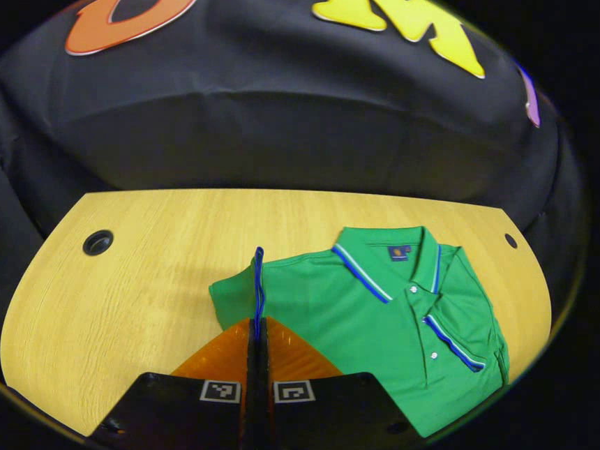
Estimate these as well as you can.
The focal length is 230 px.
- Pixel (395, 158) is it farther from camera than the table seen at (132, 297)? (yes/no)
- Yes.
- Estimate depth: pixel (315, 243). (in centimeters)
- Approximately 27.5 centimeters.
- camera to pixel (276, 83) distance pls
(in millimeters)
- Approximately 243 millimeters.
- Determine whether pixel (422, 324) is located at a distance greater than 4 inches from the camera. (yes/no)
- Yes.
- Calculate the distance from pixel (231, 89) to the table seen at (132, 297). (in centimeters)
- Approximately 31.4 centimeters.
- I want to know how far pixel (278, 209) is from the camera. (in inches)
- Approximately 12.6 inches.
